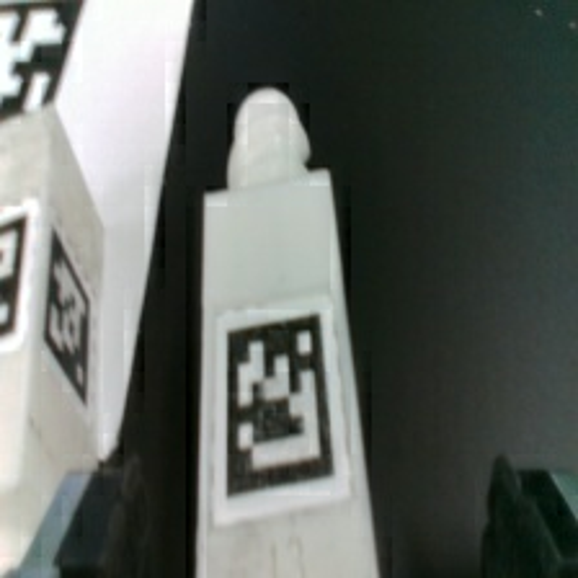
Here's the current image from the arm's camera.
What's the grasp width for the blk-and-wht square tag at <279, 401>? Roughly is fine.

Approx. 2 cm.

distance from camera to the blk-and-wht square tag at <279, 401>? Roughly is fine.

Approx. 8 cm.

